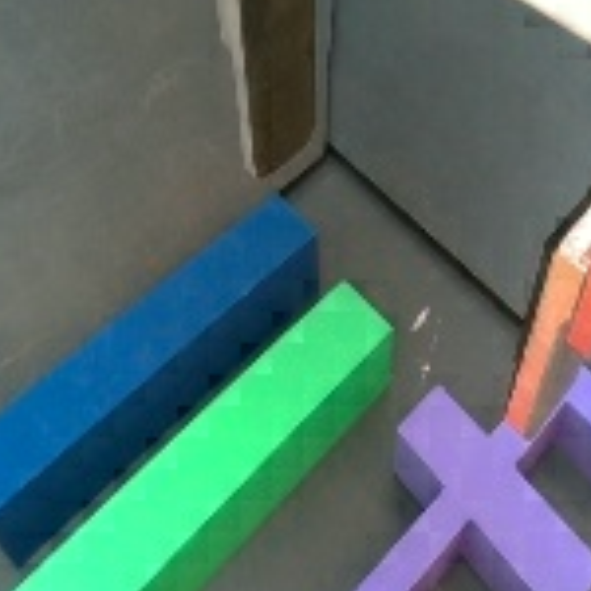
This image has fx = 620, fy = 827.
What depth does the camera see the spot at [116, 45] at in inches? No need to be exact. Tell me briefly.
It's roughly 15 inches from the lens.
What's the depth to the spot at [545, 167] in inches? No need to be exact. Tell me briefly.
I'd say 14 inches.
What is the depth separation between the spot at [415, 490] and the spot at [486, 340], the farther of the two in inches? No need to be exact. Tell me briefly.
The spot at [486, 340] is farther by 2 inches.
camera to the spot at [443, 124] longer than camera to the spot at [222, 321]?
Yes
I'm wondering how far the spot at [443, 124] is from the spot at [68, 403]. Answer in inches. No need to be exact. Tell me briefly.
Just about 10 inches.
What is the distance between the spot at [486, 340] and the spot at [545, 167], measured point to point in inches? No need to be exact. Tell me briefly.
I get 3 inches.
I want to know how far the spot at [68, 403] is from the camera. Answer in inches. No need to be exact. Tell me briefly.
It's about 12 inches away.
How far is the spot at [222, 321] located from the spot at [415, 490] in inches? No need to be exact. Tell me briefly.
approx 5 inches
